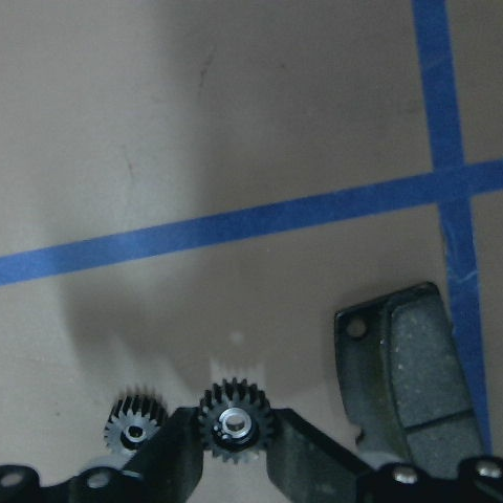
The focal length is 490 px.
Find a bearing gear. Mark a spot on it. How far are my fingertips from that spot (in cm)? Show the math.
Where the fingertips would meet: at (232, 427), depth ≈ 16.0 cm
Bearing gear: at (237, 419), depth ≈ 14.2 cm
Forward = object depth - fingertip depth = 14.2 - 16.0 = -1.8 cm
Right of the fingertips ≈ 0.0 cm
Down from the fingertips ≈ -0.9 cm
Total distance = √(forward² + right² + down²) = √((-1.8)² + 0.0² + (-0.9)²) = 2.0 cm
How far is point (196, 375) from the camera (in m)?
0.170
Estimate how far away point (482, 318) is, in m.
0.162
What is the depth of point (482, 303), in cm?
16.1
